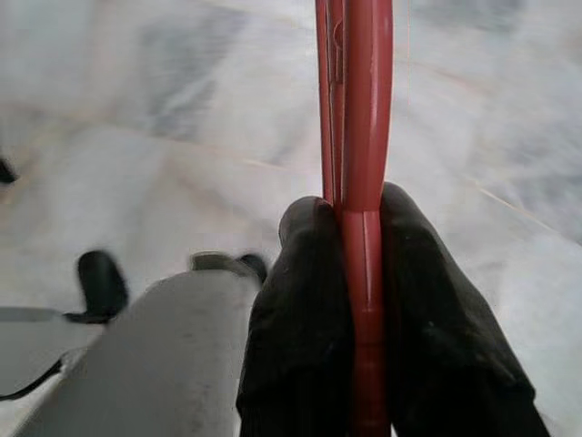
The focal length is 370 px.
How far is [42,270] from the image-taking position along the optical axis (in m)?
0.60

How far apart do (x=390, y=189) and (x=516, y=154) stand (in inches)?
29.55

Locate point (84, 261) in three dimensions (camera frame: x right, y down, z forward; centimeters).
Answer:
(-34.1, 8.4, 60.0)

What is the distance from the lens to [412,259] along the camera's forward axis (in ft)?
0.21

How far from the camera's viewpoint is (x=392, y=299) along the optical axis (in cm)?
6.3

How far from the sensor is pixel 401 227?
0.230ft

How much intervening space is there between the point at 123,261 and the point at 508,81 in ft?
2.58

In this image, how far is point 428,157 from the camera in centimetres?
67.7

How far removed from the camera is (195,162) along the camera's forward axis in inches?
24.80

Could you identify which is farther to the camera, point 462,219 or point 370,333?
point 462,219

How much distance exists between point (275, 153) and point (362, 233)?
1.926 feet

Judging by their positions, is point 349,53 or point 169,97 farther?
point 169,97

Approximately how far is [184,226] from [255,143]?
0.618 feet

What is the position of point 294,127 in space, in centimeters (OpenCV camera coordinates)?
(0.4, -14.7, 65.1)

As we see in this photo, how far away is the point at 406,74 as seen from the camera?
67.8 centimetres

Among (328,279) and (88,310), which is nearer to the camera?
(328,279)

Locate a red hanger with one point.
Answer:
[356, 109]

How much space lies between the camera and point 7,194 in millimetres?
594
